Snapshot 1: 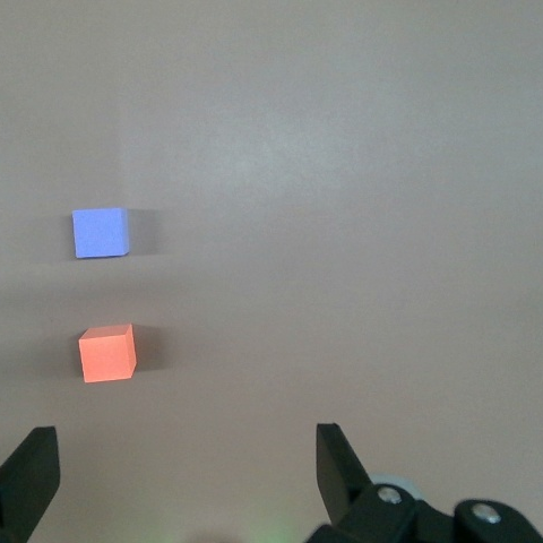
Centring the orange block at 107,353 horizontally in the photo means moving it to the right.
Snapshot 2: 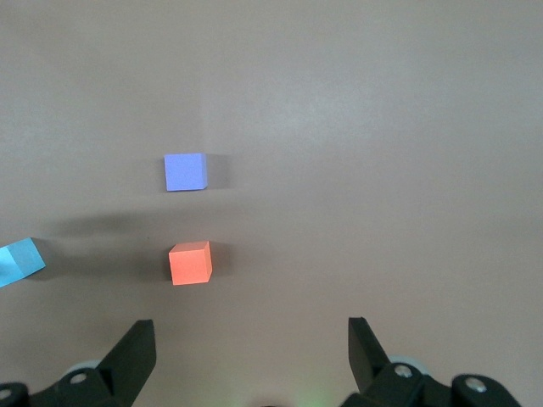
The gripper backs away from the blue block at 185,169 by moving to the right.
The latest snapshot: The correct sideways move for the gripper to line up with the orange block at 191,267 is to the left.
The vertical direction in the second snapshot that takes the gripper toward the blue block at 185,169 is up.
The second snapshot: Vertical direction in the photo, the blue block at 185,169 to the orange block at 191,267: down.
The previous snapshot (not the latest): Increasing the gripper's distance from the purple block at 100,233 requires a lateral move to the right.
